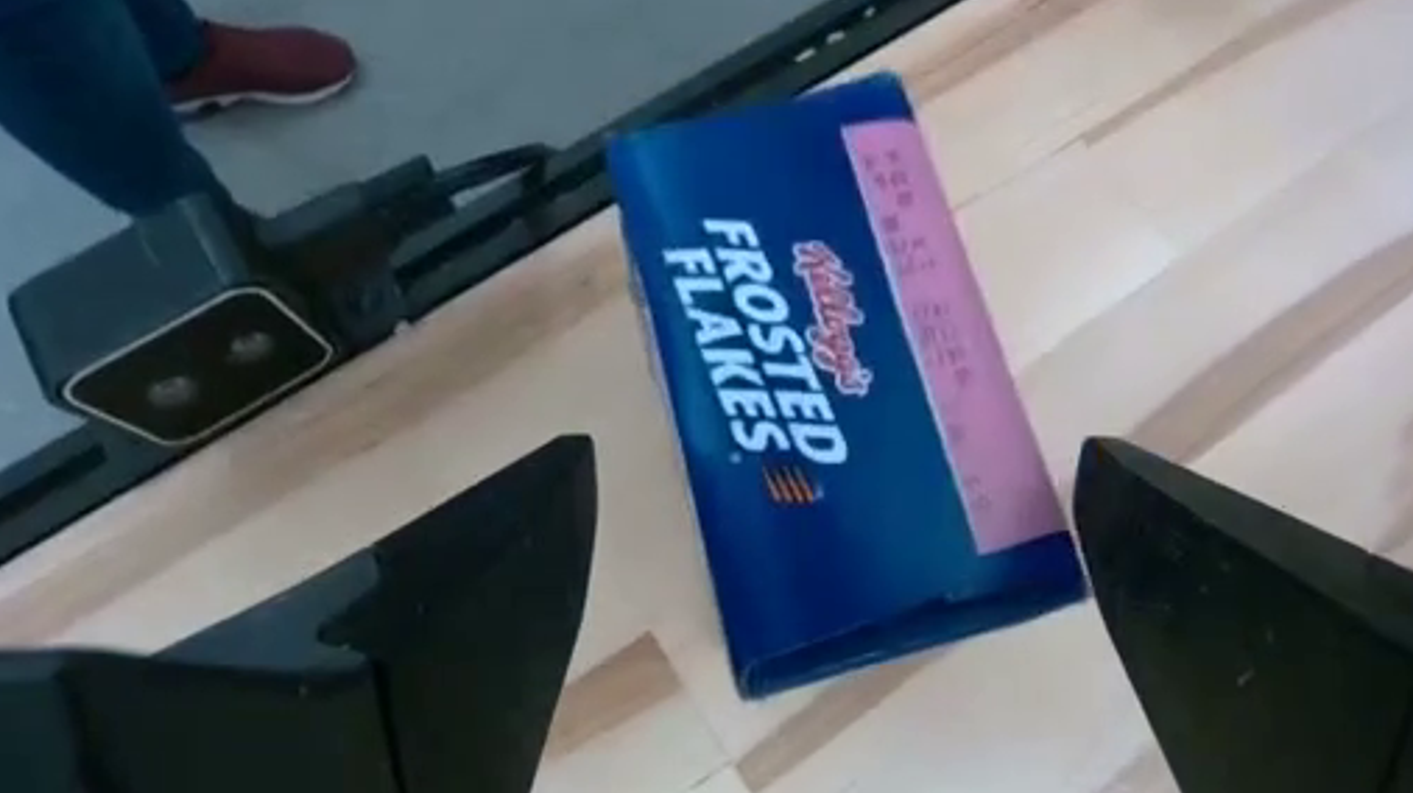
Can the hand, opened 0.8 inches, get around the blue cereal box?
no
